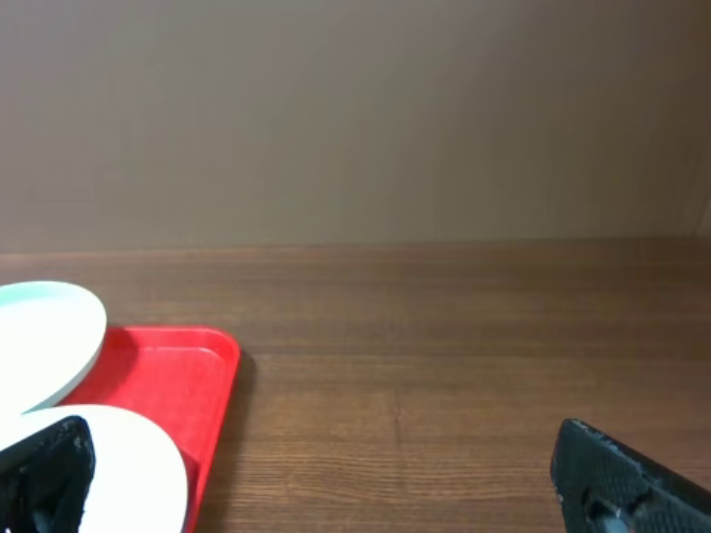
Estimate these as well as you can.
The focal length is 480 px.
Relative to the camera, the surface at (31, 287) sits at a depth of 17.3 in.
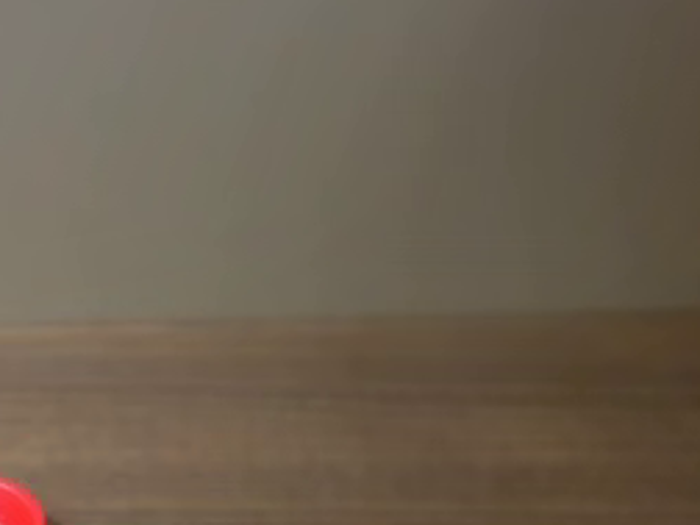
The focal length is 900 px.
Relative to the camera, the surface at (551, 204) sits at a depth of 24.8 in.
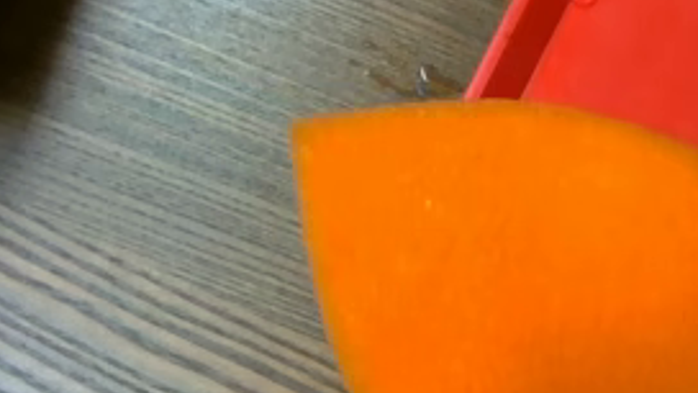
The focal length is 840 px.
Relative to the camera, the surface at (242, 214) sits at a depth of 9.9 in.
